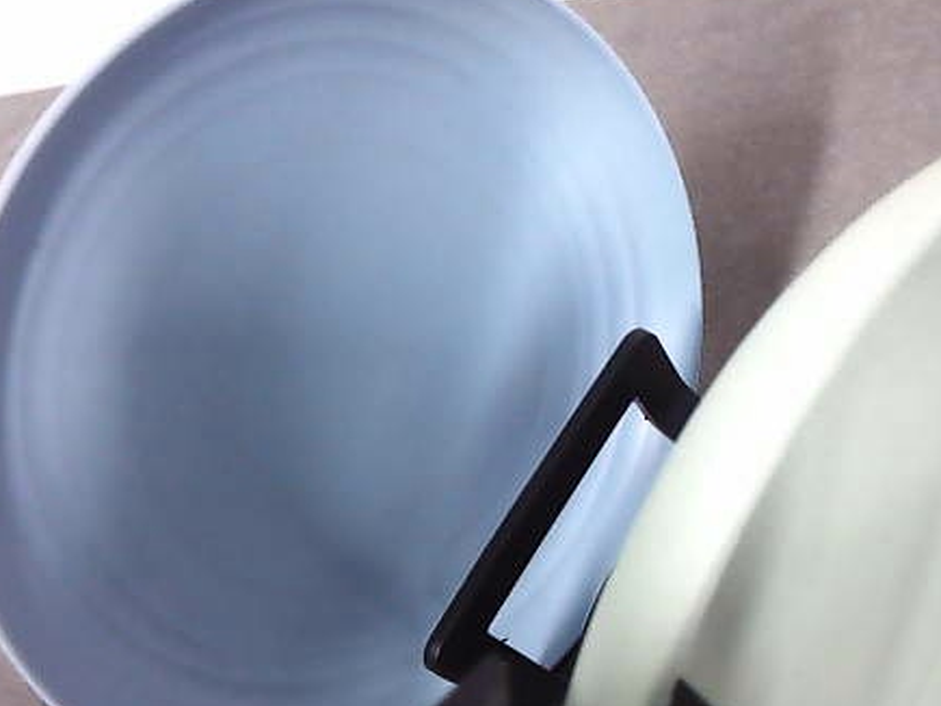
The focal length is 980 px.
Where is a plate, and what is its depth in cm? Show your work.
Position in the image: (310, 267)
Edges: (28, 678), (559, 5)
Size in the image = sqrt((559 - 28)^2 + (678 - 5)^2) = 857 px
Physical size: about 18.6 cm
Depth = focal length * physical size / size in the image = 980 * 18.6 / 857 = 21.3 cm
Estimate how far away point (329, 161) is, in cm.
22.5
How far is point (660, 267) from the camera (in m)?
0.281
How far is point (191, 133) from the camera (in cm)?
19.8
